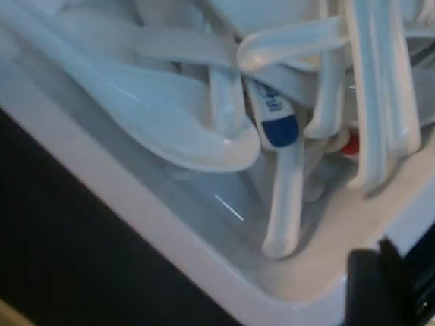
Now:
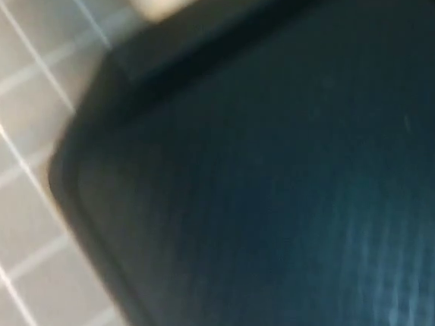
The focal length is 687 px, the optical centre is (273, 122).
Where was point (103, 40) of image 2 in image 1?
out of view
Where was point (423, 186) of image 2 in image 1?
out of view
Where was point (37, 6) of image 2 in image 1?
out of view
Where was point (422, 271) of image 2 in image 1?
out of view
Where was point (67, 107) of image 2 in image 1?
out of view
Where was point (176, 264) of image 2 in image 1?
out of view
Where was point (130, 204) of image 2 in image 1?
out of view
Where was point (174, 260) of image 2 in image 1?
out of view
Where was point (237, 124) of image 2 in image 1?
out of view
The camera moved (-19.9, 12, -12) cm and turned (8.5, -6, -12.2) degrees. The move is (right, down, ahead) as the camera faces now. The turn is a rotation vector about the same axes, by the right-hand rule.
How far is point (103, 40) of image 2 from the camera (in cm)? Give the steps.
In image 1: out of view, so can't triangulate
Estimated depth ~ 42.1 cm
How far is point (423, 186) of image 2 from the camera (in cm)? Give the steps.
In image 1: out of view, so can't triangulate
Estimated depth ~ 40.8 cm
